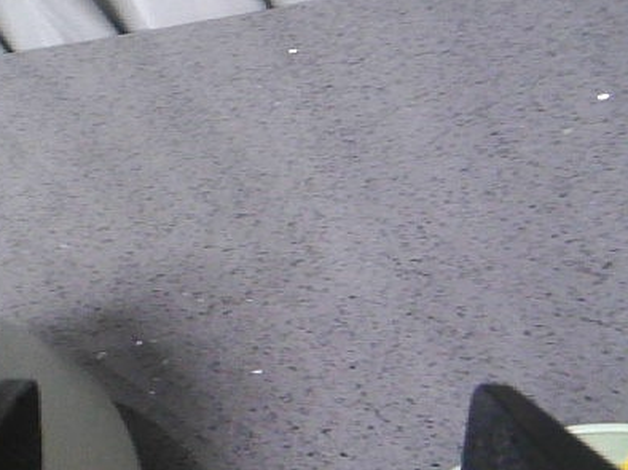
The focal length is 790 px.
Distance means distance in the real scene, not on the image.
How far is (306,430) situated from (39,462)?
0.269 metres

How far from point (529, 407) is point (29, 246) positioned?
1.517ft

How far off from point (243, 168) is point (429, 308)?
0.533 ft

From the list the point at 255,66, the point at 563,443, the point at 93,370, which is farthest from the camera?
the point at 255,66

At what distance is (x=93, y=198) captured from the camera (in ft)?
1.716

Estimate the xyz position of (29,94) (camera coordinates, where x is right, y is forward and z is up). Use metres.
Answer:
(-0.228, 0.624, 0.112)

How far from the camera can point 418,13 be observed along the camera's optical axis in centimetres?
51.4

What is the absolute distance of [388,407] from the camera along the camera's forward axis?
1.194 ft

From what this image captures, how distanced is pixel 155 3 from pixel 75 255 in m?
0.209

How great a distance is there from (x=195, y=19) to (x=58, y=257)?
0.213 metres

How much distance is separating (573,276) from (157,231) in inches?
9.55

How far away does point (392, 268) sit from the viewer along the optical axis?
40.7cm

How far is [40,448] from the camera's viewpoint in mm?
113

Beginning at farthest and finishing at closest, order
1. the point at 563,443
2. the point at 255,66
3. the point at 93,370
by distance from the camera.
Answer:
the point at 255,66 > the point at 93,370 > the point at 563,443

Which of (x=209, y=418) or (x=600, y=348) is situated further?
(x=209, y=418)

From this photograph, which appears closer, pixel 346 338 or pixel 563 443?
pixel 563 443

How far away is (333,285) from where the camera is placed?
41.4 cm

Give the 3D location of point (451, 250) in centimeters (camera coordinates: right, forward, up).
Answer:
(6.8, 40.1, -0.8)

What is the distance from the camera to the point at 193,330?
16.92 inches

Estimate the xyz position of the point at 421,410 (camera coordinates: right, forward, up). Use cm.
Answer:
(4.8, 35.7, -7.9)

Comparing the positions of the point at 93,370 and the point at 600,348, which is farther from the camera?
the point at 93,370

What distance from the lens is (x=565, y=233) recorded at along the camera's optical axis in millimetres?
384

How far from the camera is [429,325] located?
380 millimetres
